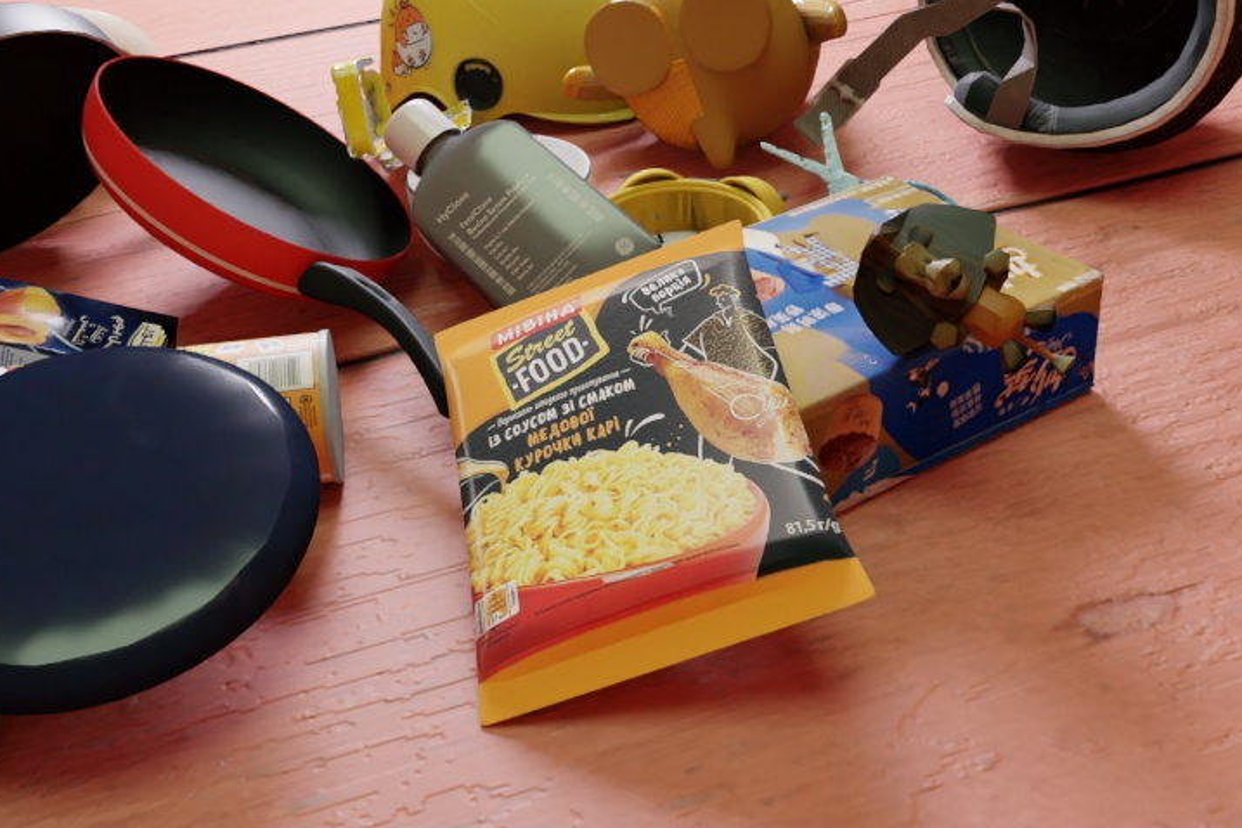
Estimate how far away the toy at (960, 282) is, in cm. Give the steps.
Endpoints: (858, 309), (1052, 311)
True span ~ 8.6 cm
Span in pixels = sqrt((1052 - 858)**2 + (311 - 309)**2) = 194 px
Focal length ~ 1590 px
Distance = focal length * true span / span in pixels = 1590 * 8.6 / 194 = 70.5 cm
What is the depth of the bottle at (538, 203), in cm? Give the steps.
Endpoints: (394, 109), (591, 274)
True span ~ 14.1 cm
Span in pixels = sqrt((591 - 394)**2 + (274 - 109)**2) = 257 px
Distance = focal length * true span / span in pixels = 1590 * 14.1 / 257 = 87.2 cm
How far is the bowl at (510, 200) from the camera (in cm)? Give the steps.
Endpoints: (408, 206), (613, 205)
True span ~ 12.5 cm
Span in pixels = sqrt((613 - 408)**2 + (206 - 205)**2) = 205 px
Distance = focal length * true span / span in pixels = 1590 * 12.5 / 205 = 97.0 cm
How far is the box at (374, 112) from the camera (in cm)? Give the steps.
Endpoints: (333, 64), (470, 125)
True span ~ 9.9 cm
Span in pixels = sqrt((470 - 333)**2 + (125 - 64)**2) = 150 px
Distance = focal length * true span / span in pixels = 1590 * 9.9 / 150 = 104.9 cm
